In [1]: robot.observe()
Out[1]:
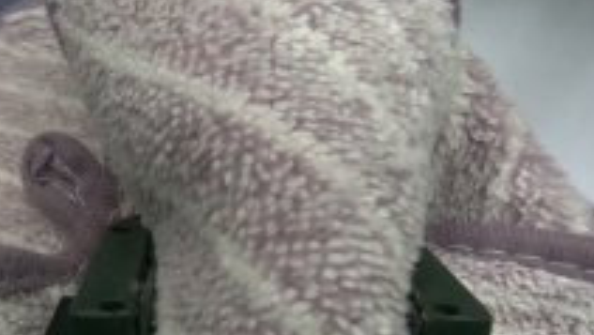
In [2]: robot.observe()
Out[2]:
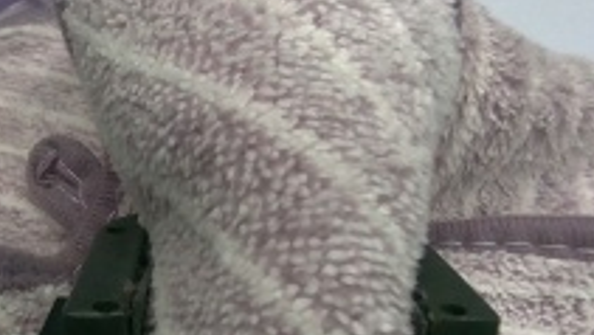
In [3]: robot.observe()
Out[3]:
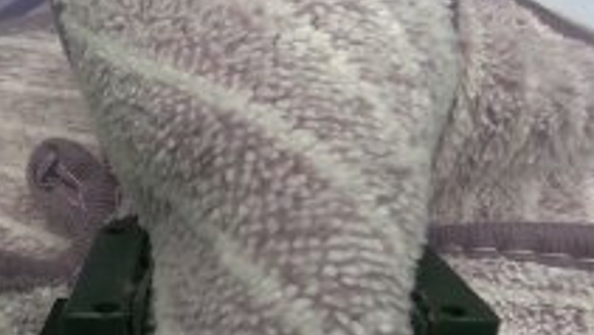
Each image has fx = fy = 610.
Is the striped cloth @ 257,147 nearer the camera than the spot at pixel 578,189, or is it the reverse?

The striped cloth @ 257,147

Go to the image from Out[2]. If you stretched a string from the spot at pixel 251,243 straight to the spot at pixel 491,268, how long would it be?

0.05 meters

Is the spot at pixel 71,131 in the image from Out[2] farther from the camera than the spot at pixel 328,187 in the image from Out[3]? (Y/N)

Y

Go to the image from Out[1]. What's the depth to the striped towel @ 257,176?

0.08 meters

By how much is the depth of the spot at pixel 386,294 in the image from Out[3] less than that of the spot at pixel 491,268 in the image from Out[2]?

0.03 meters

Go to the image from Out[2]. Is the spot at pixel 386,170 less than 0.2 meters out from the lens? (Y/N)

Y

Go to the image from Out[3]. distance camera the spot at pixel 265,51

0.09 meters

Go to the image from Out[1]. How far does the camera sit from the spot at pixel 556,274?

0.11 meters

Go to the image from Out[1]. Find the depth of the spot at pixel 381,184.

0.08 meters

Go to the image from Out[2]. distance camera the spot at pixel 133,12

0.09 meters

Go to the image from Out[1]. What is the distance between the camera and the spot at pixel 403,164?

0.09 meters

